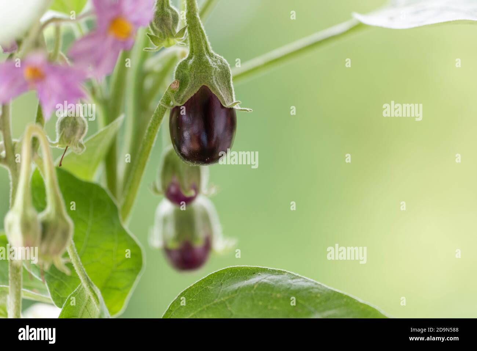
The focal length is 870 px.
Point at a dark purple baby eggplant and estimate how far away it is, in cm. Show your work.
Location: (202, 128)
Edges: (195, 163), (209, 89)
Size in the image = sqrt((209 - 195)^2 + (163 - 89)^2) = 75 px
Real size ≈ 3.4 cm
Distance = focal length * real size / size in the image = 870 * 3.4 / 75 = 39.4 cm
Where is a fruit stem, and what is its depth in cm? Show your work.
Location: (143, 155)
Edges: (122, 217), (169, 85)
Size in the image = sqrt((169 - 122)^2 + (217 - 85)^2) = 140 px
Real size ≈ 6.6 cm
Distance = focal length * real size / size in the image = 870 * 6.6 / 140 = 41.0 cm
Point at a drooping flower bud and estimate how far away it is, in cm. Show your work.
Location: (23, 207)
Edges: (19, 258), (28, 130)
Size in the image = sqrt((28 - 19)^2 + (258 - 130)^2) = 128 px
Real size ≈ 4.7 cm
Distance = focal length * real size / size in the image = 870 * 4.7 / 128 = 31.9 cm
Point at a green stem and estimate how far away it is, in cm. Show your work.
Location: (134, 105)
Edges: (120, 198), (141, 29)
Size in the image = sqrt((141 - 120)^2 + (198 - 29)^2) = 170 px
Real size ≈ 9.9 cm
Distance = focal length * real size / size in the image = 870 * 9.9 / 170 = 50.7 cm
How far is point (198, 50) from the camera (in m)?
0.378
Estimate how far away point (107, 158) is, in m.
0.502
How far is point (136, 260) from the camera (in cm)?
46.5
